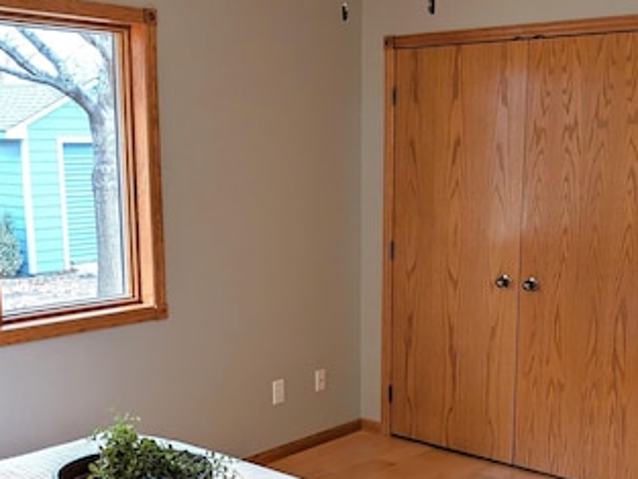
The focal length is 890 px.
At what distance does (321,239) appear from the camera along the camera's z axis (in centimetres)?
449

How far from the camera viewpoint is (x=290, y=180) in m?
4.29

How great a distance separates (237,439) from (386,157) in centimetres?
160

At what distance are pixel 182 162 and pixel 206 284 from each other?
21.5 inches

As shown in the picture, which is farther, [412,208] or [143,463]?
[412,208]

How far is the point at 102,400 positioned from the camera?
3.59 metres

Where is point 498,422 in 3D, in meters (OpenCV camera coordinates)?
(0.88, 0.90, 4.24)

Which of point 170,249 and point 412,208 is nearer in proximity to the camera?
point 170,249

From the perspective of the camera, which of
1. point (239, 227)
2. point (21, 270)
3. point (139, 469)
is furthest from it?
point (239, 227)

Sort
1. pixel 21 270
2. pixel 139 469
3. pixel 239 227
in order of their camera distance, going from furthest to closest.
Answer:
pixel 239 227
pixel 21 270
pixel 139 469

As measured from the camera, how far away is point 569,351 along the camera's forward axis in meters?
3.94

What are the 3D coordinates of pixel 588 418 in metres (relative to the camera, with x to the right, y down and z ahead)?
(1.22, 0.81, 3.91)

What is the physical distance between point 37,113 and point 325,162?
1.49 m

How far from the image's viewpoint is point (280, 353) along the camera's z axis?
432cm

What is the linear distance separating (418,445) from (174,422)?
1.38 metres

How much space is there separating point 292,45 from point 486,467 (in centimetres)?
222

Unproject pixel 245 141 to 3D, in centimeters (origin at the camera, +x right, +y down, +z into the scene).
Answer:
(-33, -43, 407)

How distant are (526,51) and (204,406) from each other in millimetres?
2145

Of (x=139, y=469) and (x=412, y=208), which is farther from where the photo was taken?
(x=412, y=208)

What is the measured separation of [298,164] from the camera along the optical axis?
14.2ft

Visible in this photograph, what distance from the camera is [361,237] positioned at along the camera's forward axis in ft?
15.5

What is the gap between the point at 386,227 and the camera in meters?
4.61

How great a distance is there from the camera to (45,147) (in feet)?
11.5
